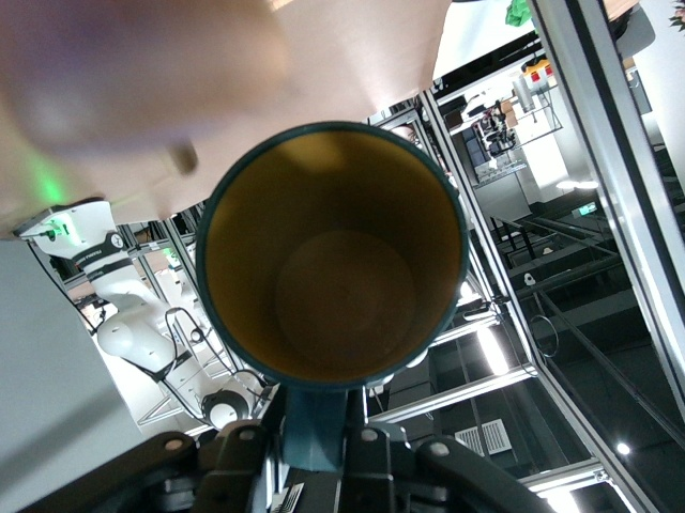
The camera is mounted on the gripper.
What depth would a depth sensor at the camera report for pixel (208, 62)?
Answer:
about 63.9 cm
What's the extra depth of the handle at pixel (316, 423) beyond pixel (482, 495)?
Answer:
about 3.0 cm
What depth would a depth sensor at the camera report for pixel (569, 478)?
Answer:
about 116.7 cm
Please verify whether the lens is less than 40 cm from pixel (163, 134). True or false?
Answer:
false
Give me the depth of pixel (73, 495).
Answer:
about 9.1 cm
